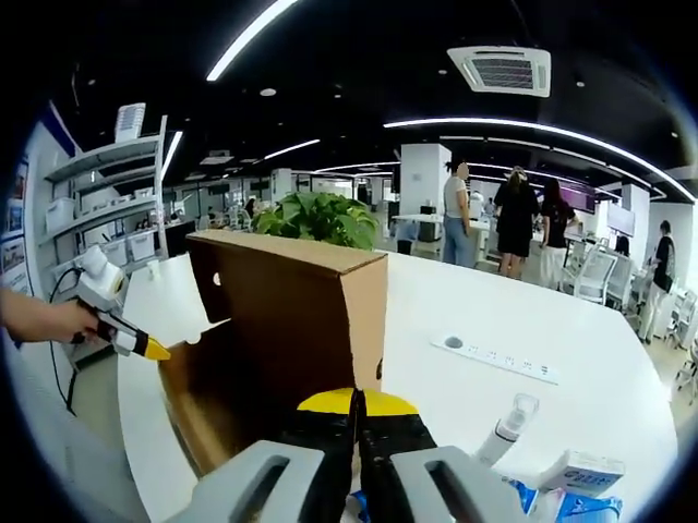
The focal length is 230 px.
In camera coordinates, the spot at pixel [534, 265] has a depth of 218.8cm.
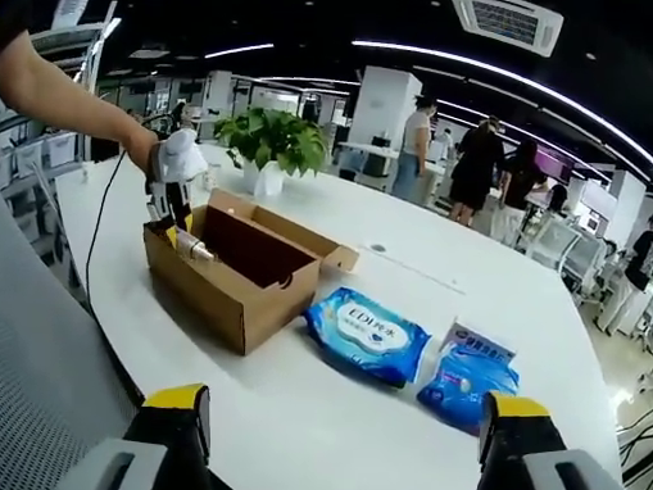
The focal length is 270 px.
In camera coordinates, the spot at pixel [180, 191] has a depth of 40.3cm.
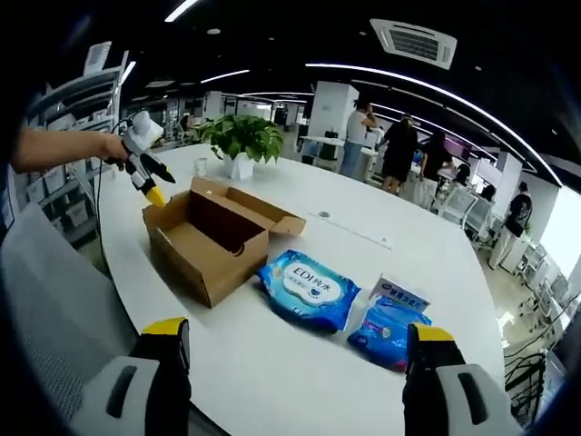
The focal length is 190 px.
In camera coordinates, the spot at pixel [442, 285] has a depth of 41.4cm.
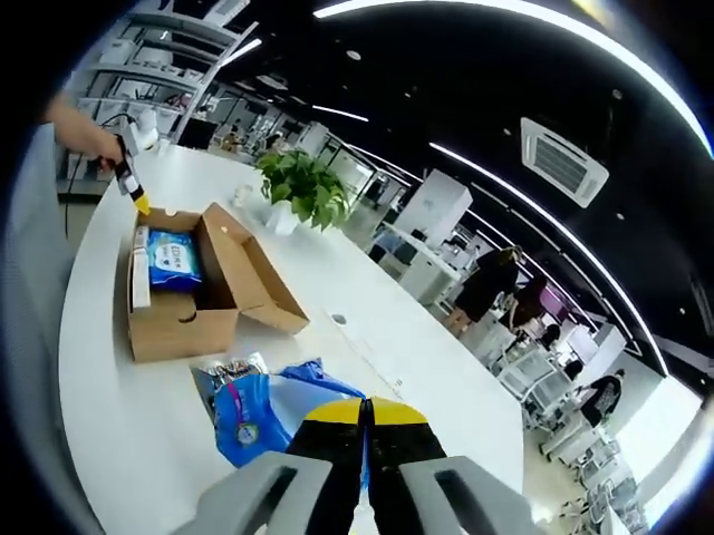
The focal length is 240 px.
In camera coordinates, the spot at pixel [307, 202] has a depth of 71.2cm.
